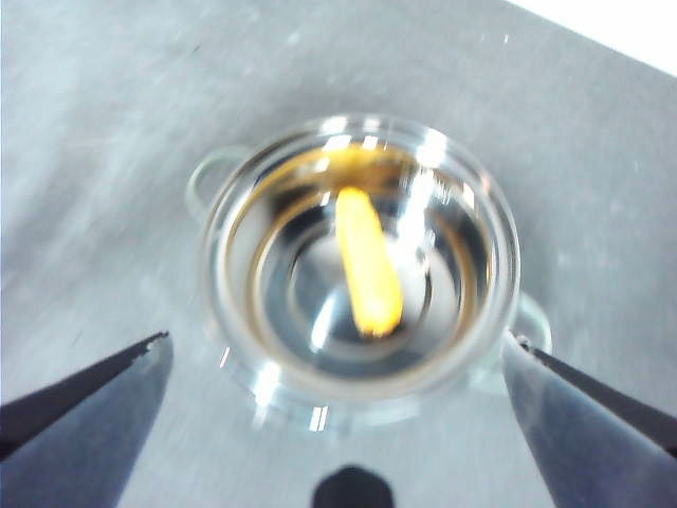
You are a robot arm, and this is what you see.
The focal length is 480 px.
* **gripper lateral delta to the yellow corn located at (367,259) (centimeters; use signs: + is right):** 2
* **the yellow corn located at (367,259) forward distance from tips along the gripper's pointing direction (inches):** 10
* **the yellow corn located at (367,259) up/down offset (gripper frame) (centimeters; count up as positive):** -7
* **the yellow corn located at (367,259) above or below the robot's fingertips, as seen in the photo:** above
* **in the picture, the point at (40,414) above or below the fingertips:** below
